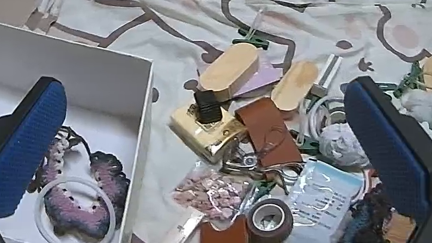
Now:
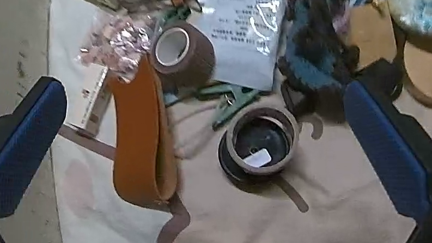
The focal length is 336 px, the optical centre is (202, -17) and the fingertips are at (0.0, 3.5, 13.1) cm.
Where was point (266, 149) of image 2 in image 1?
out of view
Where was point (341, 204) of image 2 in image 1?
out of view
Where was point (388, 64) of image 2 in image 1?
out of view
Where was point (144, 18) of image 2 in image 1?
[240, 182]
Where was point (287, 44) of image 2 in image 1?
[347, 233]
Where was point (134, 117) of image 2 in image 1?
out of view
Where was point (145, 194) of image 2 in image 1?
out of view
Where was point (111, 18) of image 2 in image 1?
[212, 172]
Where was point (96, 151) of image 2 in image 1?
out of view
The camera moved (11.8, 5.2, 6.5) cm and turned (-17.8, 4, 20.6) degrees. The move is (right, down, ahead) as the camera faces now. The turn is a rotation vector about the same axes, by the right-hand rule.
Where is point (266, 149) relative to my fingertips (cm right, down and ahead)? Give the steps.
Match in image 1: out of view, so can't triangulate
Estimated depth ≈ 20.0 cm
Right of the camera ≈ 4.3 cm
Down from the camera ≈ 11.0 cm
From the fingertips = (right, down, depth) - fingertips = (4.3, 11.0, 20.0) - (0.0, 3.5, 13.1) = (4.3, 7.5, 6.9) cm
Between the fingers? no
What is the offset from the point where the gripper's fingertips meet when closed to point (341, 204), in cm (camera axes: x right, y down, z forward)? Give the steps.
Match in image 1: out of view, so can't triangulate
Estimated depth ≈ 17.6 cm
Right of the camera ≈ 9.4 cm
Down from the camera ≈ 14.9 cm
From the fingertips = (right, down, depth) - fingertips = (9.4, 14.9, 17.6) - (0.0, 3.5, 13.1) = (9.4, 11.4, 4.5) cm
Between the fingers? no
